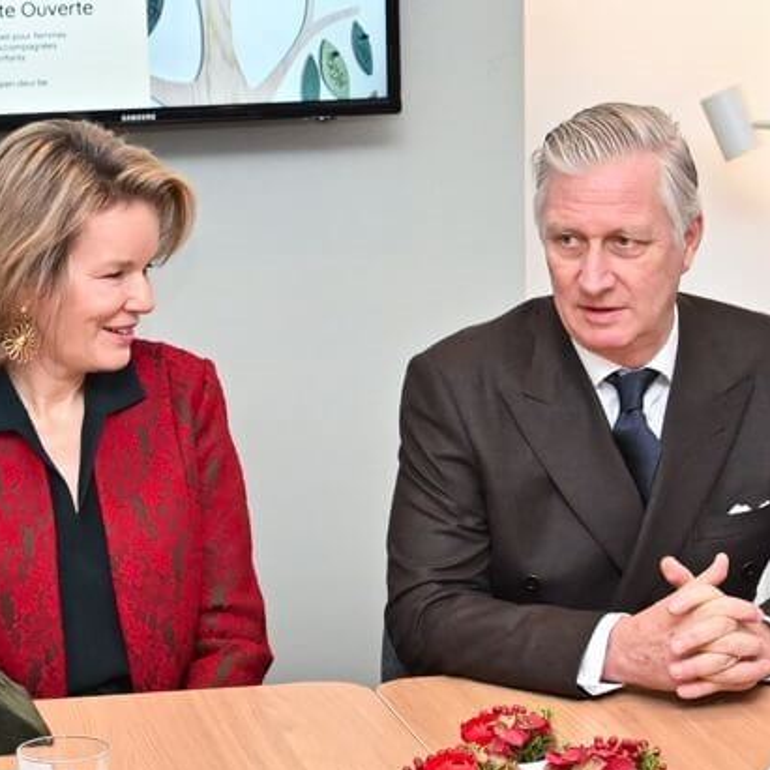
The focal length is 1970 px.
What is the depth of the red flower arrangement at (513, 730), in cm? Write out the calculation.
Opposite edges: (460, 723), (556, 743)
Real span ~ 10.7 cm
Apparent span = sqrt((556 - 460)**2 + (743 - 723)**2) = 98 px
Distance from the camera = focal length * real span / apparent span = 1970 * 10.7 / 98 = 215.1 cm
